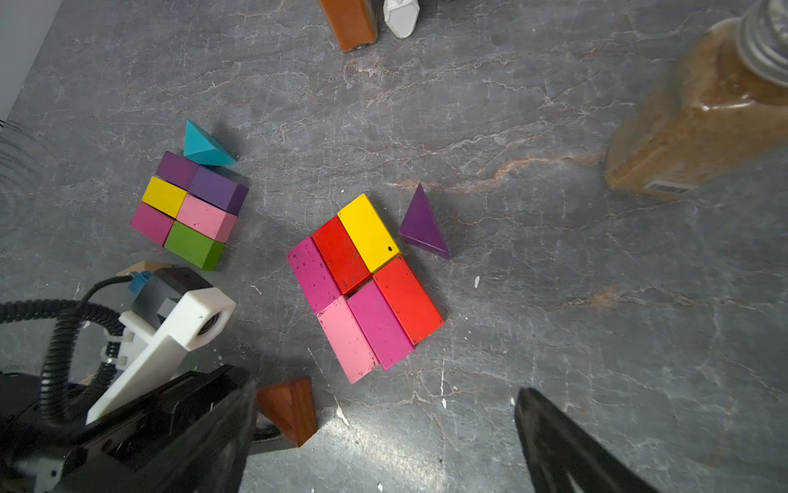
Is the yellow brick near (370, 237) to the gripper's left or to its right? left
Moving forward 10 cm along where it's aimed, does the hand stay short of the yellow brick near (370, 237)? (Y/N) Y
